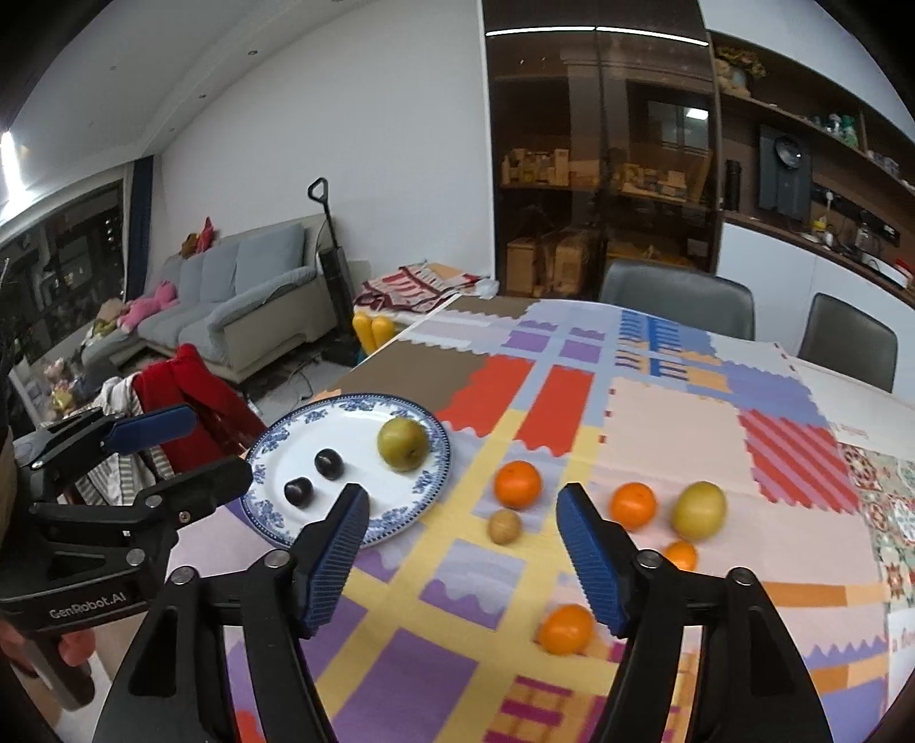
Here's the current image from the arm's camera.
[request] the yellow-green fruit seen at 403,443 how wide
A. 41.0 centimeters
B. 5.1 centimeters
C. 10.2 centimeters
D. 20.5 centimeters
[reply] B
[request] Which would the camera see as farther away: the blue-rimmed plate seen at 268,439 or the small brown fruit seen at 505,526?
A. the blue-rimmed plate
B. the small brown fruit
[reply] A
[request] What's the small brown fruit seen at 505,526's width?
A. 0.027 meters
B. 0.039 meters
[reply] A
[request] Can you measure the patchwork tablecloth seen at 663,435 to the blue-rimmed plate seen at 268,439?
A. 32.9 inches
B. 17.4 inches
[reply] B
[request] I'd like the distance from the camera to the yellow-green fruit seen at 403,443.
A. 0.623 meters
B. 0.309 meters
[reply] B
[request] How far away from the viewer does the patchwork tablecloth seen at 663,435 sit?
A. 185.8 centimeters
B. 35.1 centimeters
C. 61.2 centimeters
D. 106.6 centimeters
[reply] B
